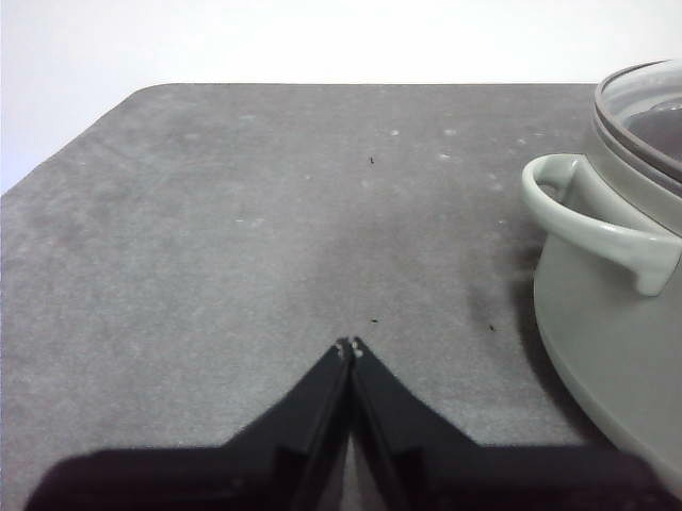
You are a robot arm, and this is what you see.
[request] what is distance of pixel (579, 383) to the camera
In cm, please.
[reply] Depth: 22.9 centimetres.
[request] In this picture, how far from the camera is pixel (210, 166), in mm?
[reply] About 500 millimetres.
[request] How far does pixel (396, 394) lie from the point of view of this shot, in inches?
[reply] Depth: 3.8 inches.
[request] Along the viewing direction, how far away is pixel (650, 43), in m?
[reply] Looks like 0.708 metres.
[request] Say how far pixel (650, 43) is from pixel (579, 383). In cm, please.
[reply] It's about 69.2 centimetres.
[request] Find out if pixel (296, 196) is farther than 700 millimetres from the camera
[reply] Nope.
